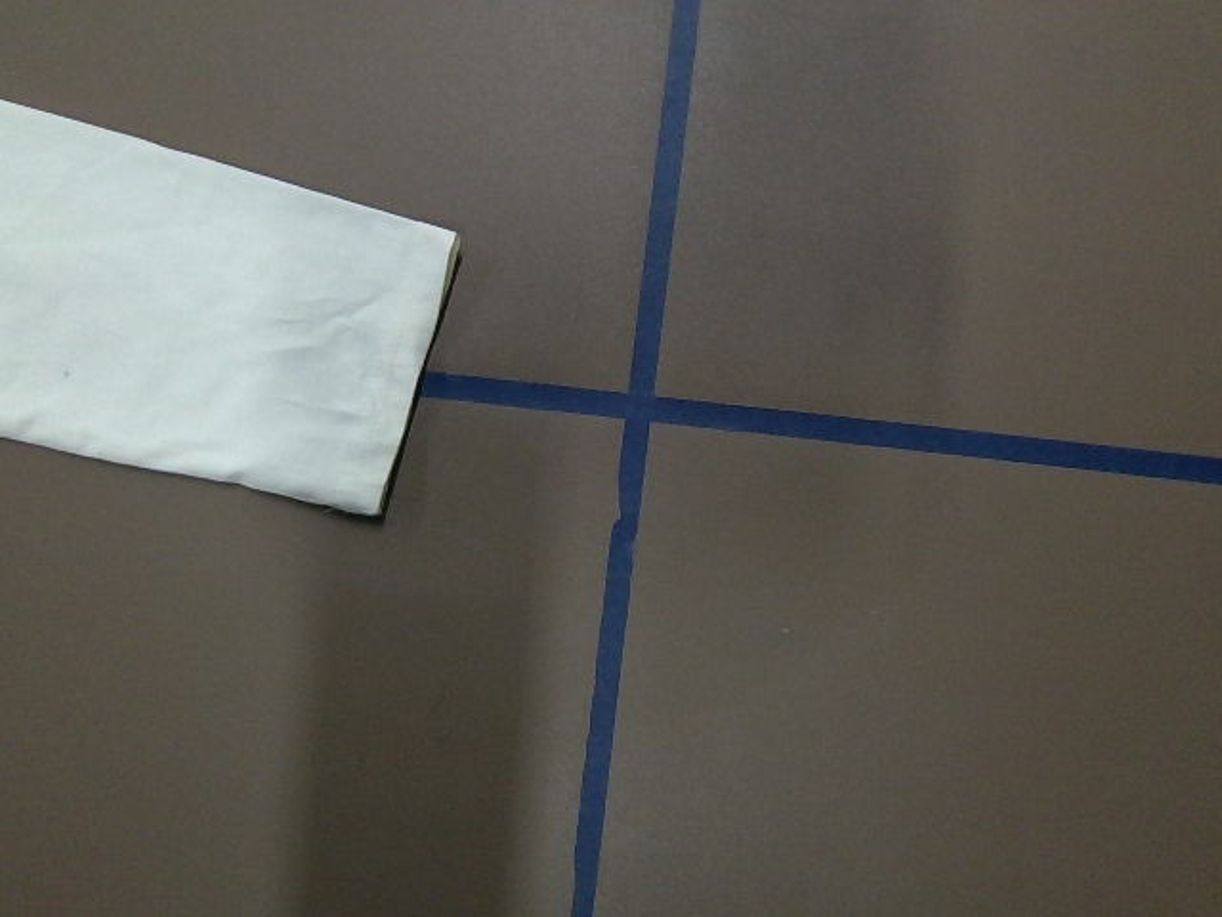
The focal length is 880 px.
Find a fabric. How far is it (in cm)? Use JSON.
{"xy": [222, 323], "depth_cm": 34.9}
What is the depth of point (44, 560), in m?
0.35
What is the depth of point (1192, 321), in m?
0.34
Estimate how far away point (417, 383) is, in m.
0.34
